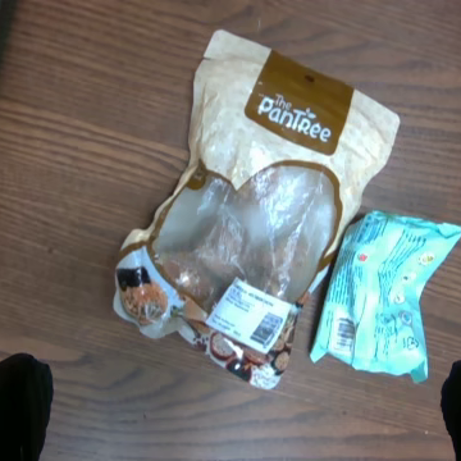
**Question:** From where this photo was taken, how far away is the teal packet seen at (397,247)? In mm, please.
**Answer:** 285 millimeters from the camera.

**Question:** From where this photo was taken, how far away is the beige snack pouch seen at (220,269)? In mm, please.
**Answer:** 274 millimeters from the camera.

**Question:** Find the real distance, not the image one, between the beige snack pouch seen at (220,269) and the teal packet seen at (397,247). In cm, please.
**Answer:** Close to 12.2 centimeters.

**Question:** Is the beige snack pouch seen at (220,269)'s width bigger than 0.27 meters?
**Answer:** no

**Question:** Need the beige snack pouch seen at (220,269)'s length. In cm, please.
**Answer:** I'd guess 21.2 centimeters.

